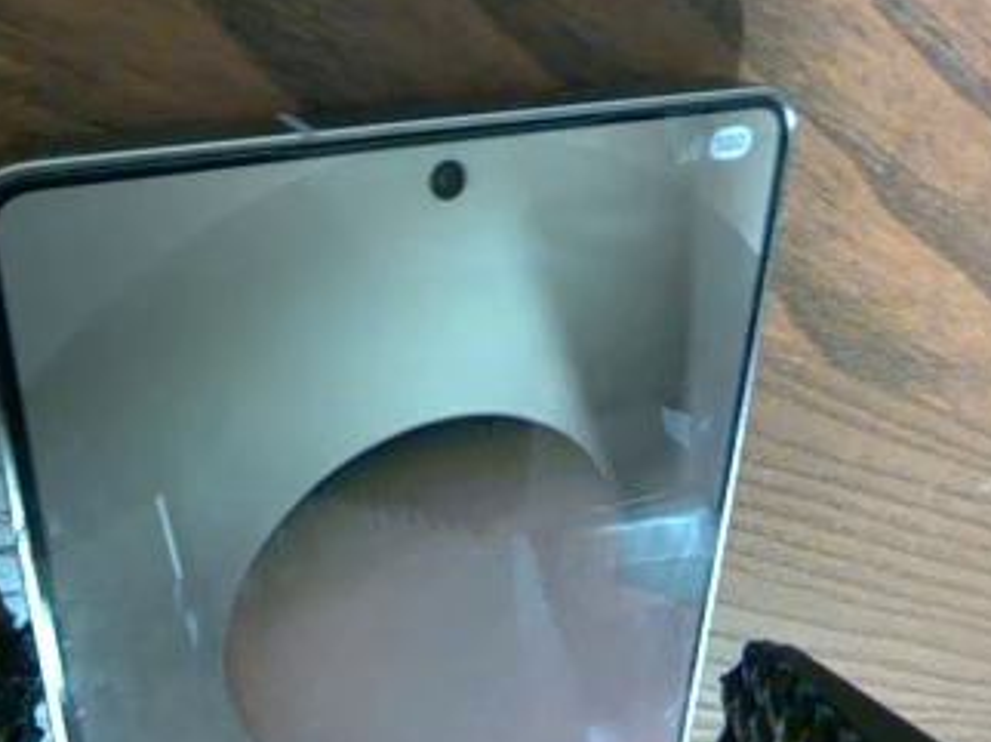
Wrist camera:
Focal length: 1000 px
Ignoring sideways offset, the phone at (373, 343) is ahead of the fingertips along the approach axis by 15 millimetres.
